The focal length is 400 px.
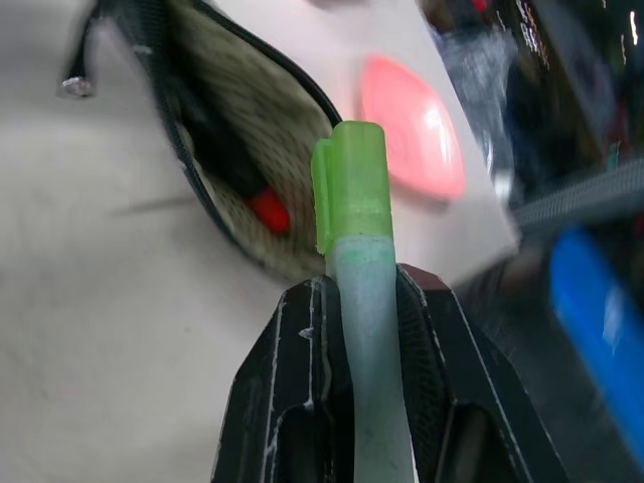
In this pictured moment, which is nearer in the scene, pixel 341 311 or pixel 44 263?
pixel 341 311

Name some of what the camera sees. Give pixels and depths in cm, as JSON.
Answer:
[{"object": "highlighter", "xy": [358, 302], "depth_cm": 8.8}, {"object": "red marker", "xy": [264, 206], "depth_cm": 23.4}]

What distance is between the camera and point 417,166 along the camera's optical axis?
42.9 centimetres

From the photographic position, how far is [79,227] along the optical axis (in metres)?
0.205

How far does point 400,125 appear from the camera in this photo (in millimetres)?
425

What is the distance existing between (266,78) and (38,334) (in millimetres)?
156

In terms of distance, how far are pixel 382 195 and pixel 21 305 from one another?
6.84 inches

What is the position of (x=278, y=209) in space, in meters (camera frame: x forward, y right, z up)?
(0.237, -0.022, 0.019)

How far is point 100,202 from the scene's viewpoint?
0.704 feet

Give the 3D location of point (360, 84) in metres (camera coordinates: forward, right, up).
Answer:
(0.426, 0.049, 0.171)

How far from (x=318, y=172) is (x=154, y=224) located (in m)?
0.153

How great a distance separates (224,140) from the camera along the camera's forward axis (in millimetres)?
220

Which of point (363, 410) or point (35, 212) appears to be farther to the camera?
point (35, 212)

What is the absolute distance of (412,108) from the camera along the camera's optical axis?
1.440 feet

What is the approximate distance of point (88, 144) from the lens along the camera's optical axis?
0.219 metres

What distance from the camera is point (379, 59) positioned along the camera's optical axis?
452mm

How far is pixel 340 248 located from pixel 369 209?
0.042 ft
